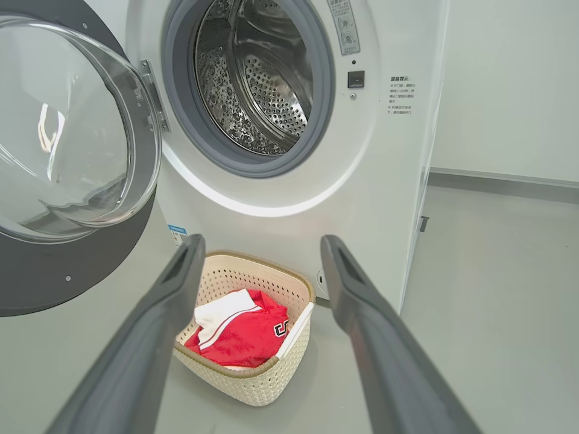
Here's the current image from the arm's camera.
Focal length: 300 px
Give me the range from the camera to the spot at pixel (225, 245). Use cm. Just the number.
71.3
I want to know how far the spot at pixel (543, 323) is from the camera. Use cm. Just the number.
61.4
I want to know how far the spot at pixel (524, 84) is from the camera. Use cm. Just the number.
86.5
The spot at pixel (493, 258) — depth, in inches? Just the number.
31.3
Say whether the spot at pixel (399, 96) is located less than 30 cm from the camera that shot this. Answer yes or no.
no
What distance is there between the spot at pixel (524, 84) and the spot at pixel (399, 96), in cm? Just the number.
68.7
